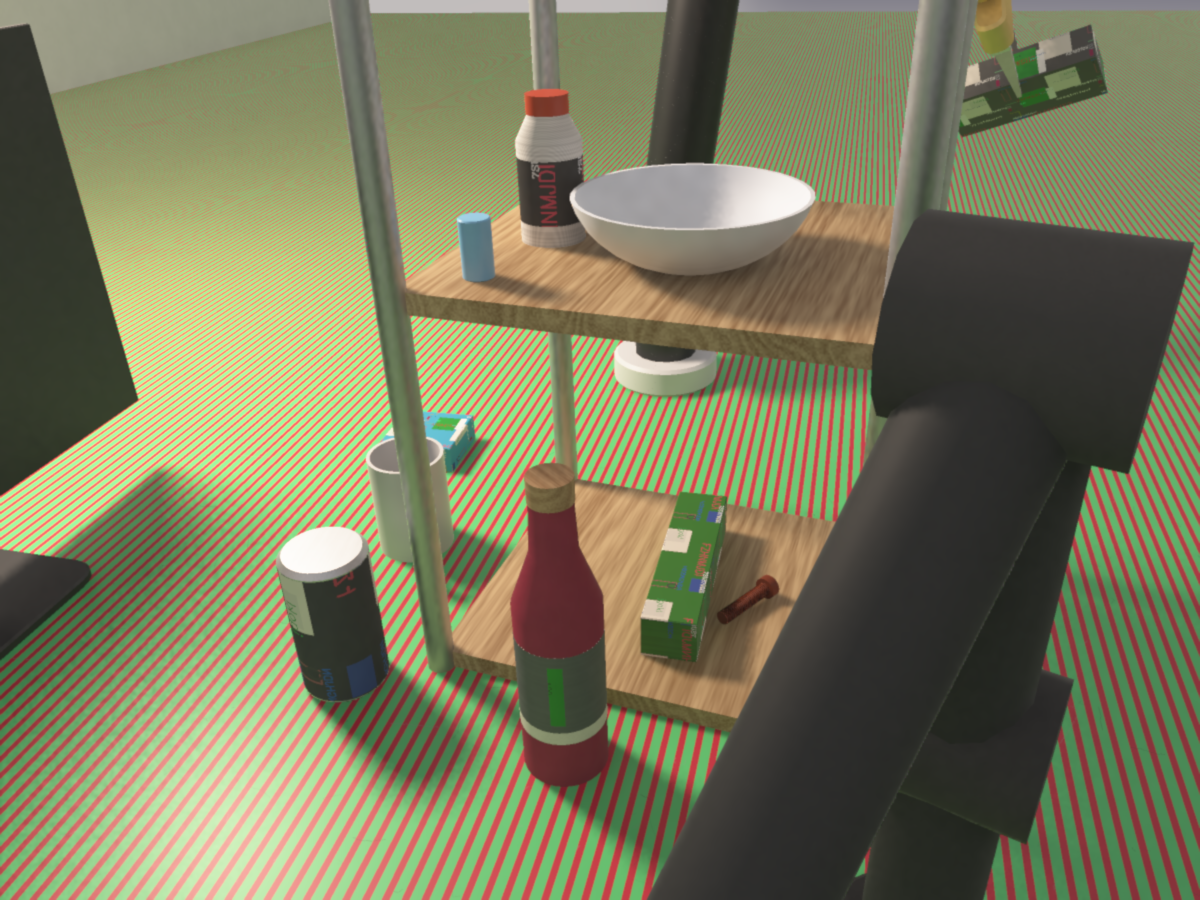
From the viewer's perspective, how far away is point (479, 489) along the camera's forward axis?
3.322 feet

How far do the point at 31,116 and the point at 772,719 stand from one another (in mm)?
879

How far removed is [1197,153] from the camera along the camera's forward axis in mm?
2129

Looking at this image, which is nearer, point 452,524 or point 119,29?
point 452,524

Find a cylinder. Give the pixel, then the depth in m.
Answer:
(476, 247), 0.627 m

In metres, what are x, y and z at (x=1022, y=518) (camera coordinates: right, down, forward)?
(0.133, 0.022, 0.310)

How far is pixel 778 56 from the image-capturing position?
348.5cm

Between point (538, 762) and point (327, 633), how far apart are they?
0.180m

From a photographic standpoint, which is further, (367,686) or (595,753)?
(367,686)

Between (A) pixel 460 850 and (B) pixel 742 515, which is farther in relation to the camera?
(B) pixel 742 515

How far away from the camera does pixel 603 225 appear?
0.606 meters

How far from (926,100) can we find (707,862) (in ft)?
1.146

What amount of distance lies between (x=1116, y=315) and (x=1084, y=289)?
0.039 feet

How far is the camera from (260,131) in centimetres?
260.7

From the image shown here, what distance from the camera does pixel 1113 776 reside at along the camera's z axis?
668 millimetres

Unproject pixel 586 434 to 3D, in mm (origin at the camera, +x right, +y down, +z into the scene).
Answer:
(-15, -17, 1108)

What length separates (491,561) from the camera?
0.903 metres

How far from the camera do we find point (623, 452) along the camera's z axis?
1.071 meters
